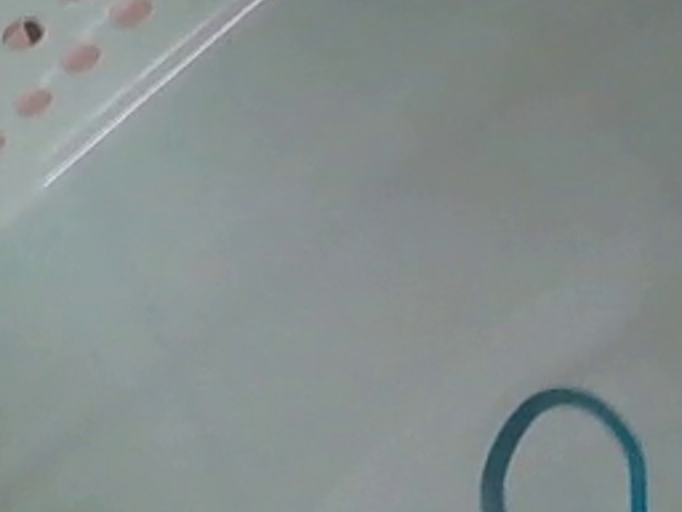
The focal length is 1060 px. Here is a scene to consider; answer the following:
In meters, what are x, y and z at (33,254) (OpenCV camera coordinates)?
(-0.068, 0.000, 0.232)

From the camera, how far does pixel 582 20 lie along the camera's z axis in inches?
7.05

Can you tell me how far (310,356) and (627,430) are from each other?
60 mm

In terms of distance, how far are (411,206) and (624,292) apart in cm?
4.2

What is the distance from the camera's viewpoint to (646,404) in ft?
0.549

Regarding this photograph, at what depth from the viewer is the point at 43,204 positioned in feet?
0.755

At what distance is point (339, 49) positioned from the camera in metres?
0.202

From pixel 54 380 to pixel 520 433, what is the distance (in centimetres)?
10.6

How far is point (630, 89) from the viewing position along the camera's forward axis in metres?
0.174

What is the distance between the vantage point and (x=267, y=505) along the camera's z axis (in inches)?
7.84

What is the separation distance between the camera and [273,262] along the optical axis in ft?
0.672

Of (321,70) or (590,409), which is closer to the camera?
(590,409)

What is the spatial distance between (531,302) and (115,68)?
0.095m

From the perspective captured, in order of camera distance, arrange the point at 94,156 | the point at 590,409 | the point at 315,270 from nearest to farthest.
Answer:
the point at 590,409
the point at 315,270
the point at 94,156

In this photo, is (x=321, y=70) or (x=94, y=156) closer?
(x=321, y=70)

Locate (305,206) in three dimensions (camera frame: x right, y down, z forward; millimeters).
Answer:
(-7, -10, 202)

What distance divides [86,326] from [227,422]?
0.137 ft

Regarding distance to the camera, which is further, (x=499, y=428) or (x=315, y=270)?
(x=315, y=270)

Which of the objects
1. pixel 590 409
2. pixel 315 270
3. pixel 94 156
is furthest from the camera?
pixel 94 156

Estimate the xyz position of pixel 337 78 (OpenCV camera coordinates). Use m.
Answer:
(-0.001, -0.034, 0.201)

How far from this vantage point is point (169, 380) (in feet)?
0.700

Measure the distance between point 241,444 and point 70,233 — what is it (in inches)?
2.45

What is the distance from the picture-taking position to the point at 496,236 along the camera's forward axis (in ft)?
0.600
